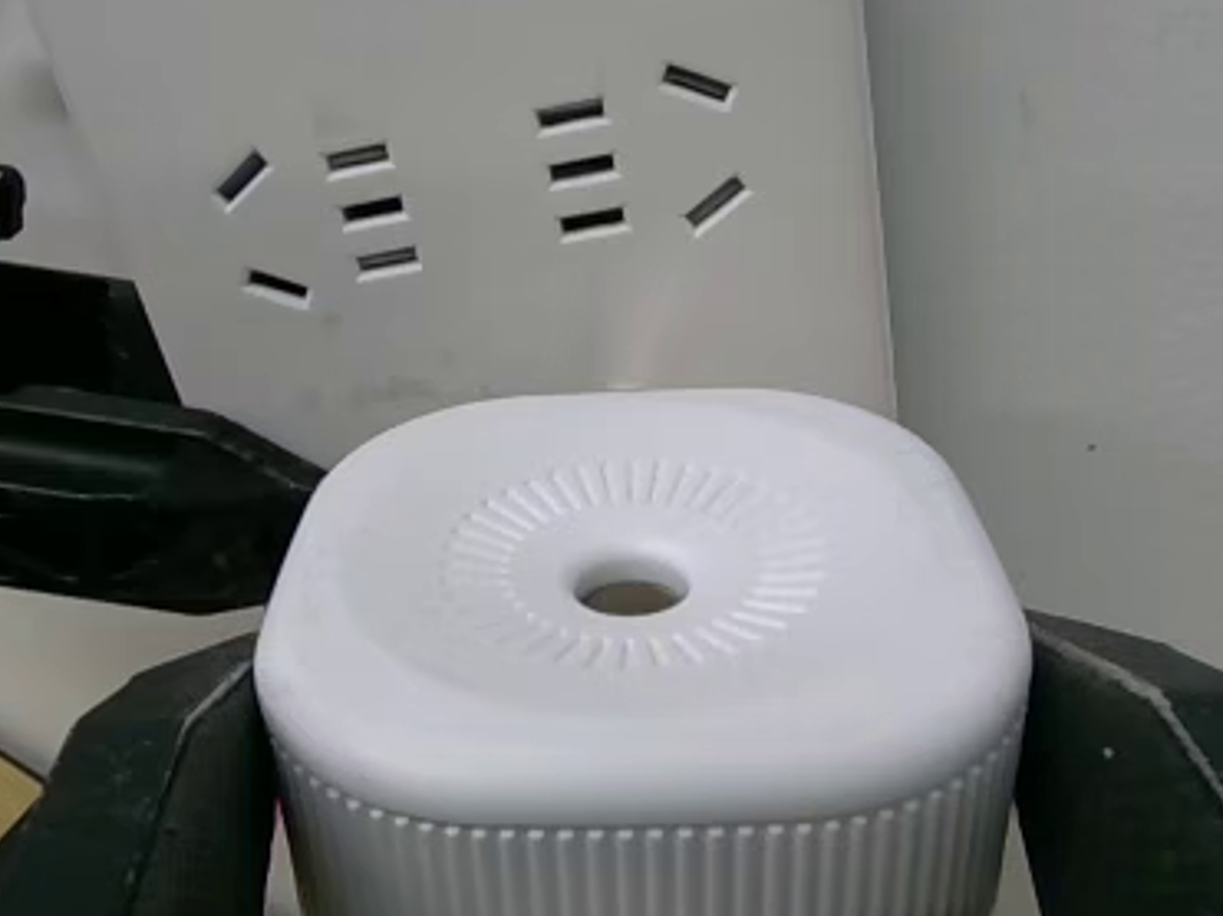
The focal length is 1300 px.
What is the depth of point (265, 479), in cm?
15.3
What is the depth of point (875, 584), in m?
0.093
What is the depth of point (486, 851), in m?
0.079
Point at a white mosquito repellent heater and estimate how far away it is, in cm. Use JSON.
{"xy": [647, 752], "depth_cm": 7.8}
